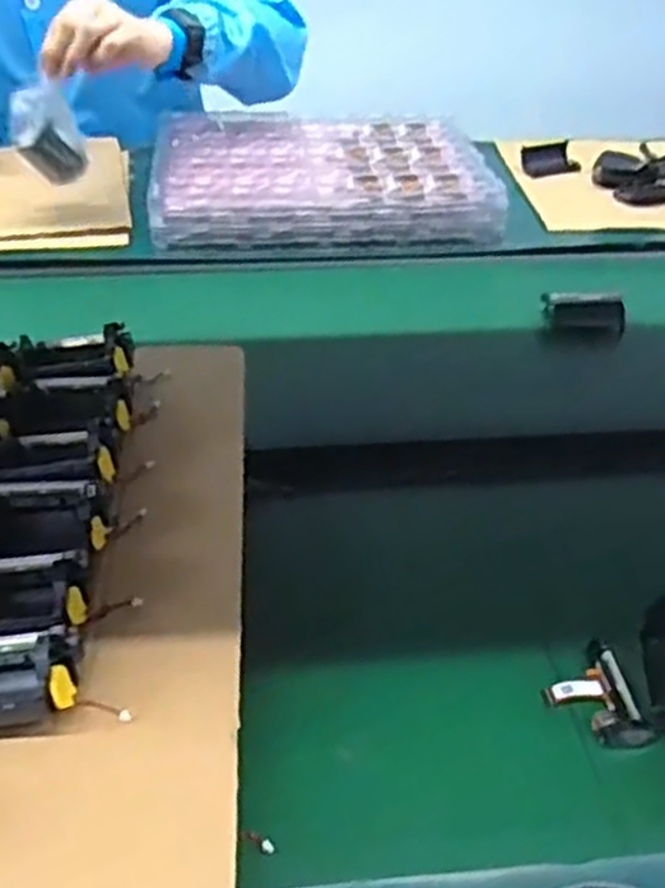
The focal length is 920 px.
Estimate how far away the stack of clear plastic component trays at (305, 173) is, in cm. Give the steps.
Endpoints: (150, 180), (504, 182)
Actual span: about 42.1 cm
Span in pixels = sqrt((504 - 150)^2 + (182 - 180)^2) = 354 px
Distance from the camera = focal length * actual span / span in pixels = 920 * 42.1 / 354 = 109.4 cm
